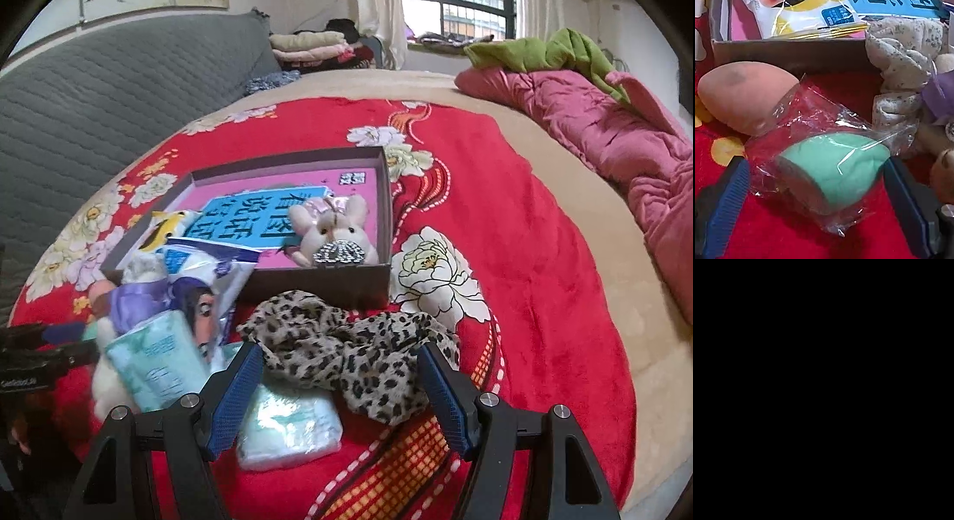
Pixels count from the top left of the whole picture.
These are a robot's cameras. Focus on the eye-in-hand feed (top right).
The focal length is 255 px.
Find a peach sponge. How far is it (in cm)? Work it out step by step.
Pixel: (745, 94)
Edges: (724, 124), (760, 62)
Size in the image = √((760 - 724)² + (124 - 62)²) = 72 px
Real size ≈ 3.6 cm
Depth = focal length × real size / size in the image = 255 × 3.6 / 72 = 12.8 cm
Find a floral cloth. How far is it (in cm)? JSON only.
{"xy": [904, 53], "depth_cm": 13.4}
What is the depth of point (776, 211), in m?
0.117
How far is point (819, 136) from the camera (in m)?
0.113
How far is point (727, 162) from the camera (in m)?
0.121
